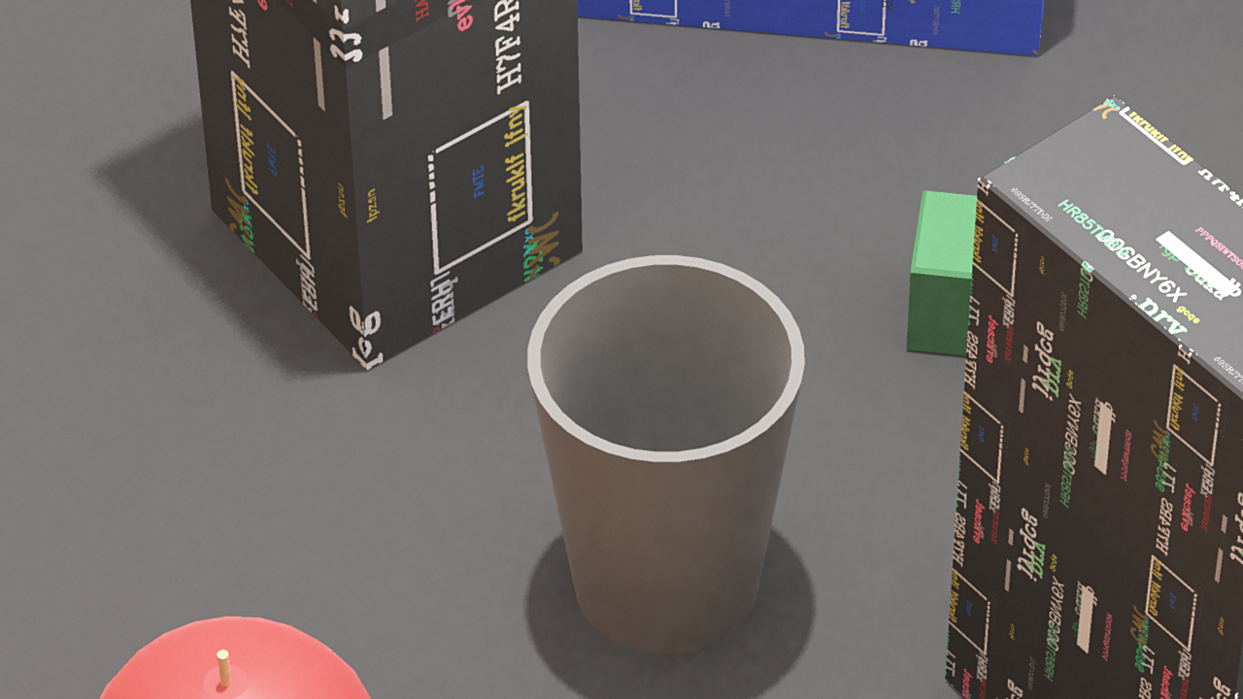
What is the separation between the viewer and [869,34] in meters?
1.343

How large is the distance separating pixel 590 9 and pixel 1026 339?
0.299 meters

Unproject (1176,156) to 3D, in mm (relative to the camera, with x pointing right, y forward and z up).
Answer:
(121, 1069, 42)

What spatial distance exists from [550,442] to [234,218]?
0.170 metres

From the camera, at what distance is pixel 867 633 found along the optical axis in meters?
1.208

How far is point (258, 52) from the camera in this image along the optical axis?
122.6 centimetres

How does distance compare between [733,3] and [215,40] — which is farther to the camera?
[733,3]

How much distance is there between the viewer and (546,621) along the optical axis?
47.68 inches

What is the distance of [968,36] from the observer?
1.339 metres

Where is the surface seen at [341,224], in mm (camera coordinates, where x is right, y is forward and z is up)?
(-71, 1234, 31)

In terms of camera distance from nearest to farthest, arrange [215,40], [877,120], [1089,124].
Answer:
[1089,124], [215,40], [877,120]

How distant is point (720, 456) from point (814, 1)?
0.768 ft

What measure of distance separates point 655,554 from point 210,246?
0.190 meters

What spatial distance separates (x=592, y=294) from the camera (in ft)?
3.856

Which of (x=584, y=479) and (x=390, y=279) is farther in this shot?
(x=390, y=279)

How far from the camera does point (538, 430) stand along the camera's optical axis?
1.253m

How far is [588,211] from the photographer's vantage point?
4.279 feet
